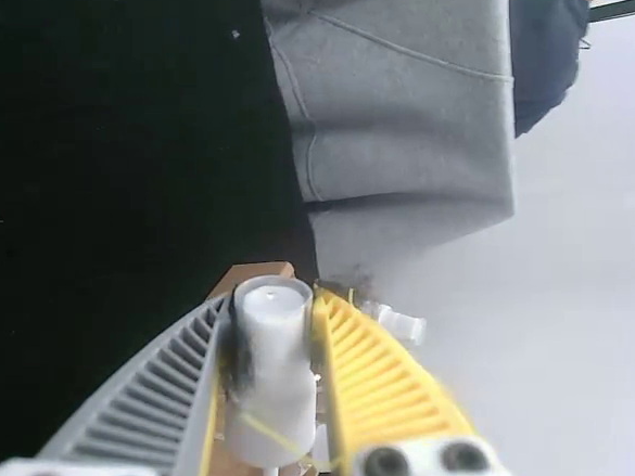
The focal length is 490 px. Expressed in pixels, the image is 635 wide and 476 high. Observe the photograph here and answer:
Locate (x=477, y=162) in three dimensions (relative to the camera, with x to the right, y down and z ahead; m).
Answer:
(0.211, -0.101, 0.659)

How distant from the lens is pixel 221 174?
1.259ft

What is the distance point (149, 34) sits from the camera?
0.32m

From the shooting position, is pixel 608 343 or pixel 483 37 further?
pixel 608 343

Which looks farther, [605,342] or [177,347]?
[605,342]

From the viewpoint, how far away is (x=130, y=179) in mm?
295

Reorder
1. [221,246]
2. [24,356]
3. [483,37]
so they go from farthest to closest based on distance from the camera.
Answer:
[483,37], [221,246], [24,356]

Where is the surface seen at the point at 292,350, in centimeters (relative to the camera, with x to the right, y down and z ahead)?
(-0.6, 2.8, 12.2)

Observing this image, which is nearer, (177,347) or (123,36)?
(177,347)

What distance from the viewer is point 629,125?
1.12 m

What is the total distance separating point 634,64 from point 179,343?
4.124 feet

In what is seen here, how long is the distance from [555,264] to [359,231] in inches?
29.02

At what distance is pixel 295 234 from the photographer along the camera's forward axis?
1.615 feet

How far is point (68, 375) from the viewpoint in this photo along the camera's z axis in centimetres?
23.6

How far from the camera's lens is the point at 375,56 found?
631mm

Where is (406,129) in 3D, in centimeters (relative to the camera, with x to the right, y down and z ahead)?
(11.9, -14.5, 66.3)

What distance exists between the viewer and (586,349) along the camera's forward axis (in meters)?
1.14

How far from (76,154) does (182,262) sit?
98 mm

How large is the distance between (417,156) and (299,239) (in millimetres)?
262

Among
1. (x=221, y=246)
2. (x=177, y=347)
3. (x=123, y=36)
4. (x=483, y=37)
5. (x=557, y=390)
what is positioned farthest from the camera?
(x=557, y=390)

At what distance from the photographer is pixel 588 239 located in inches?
48.64

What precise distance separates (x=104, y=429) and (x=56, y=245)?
0.610 feet

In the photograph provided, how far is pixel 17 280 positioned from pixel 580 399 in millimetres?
1149
